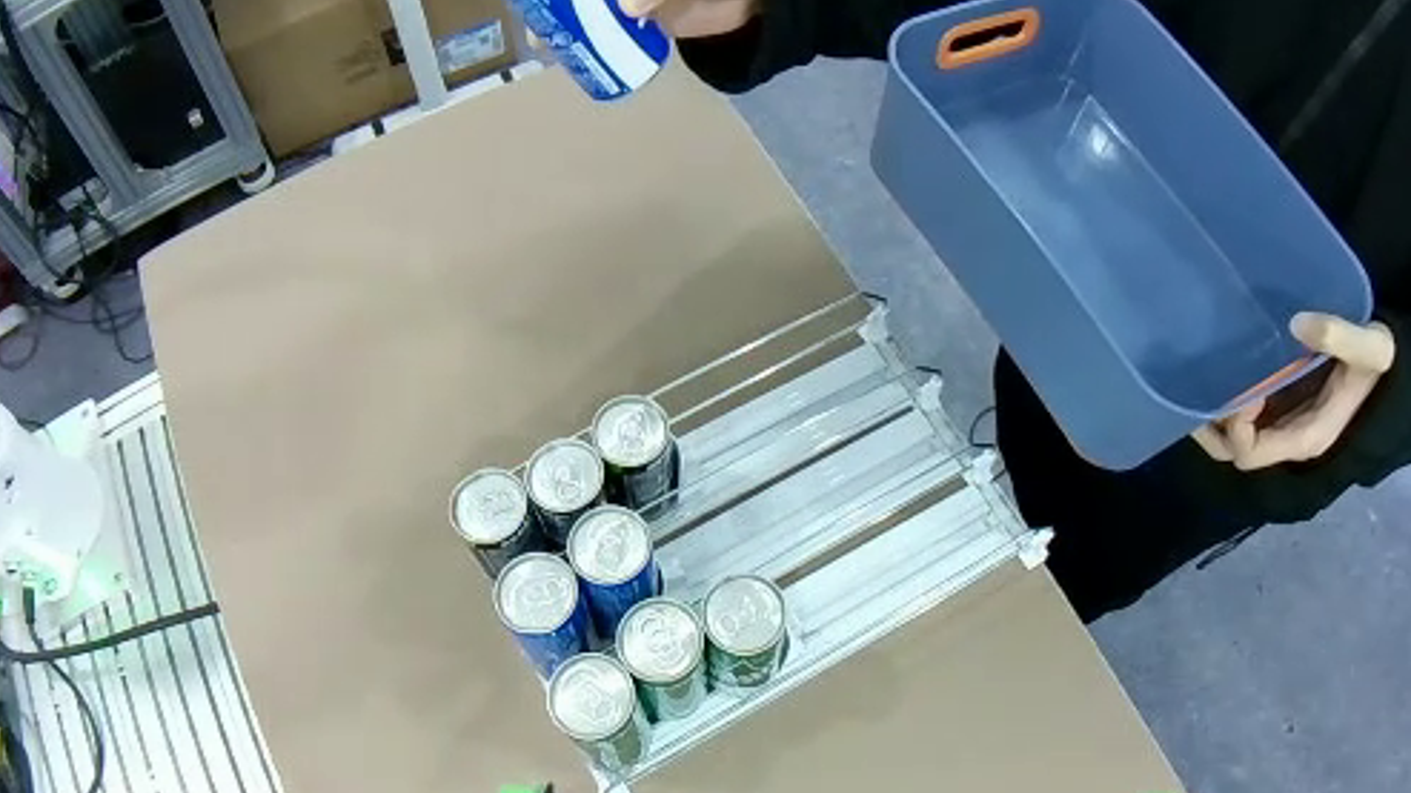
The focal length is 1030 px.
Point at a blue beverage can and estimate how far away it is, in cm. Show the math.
Position in the image: (539, 588)
Endpoints: (512, 631), (576, 587)
Size in pixels = √((576 − 512)² + (631 − 587)²) = 78 px
True size ≈ 4.7 cm
Depth = focal length × true size ÷ size in pixels = 1030 × 4.7 ÷ 78 = 62.1 cm
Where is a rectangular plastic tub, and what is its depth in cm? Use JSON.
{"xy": [1086, 181], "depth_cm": 63.4}
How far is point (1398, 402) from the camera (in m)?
0.529
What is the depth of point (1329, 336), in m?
0.500
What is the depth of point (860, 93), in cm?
210.2
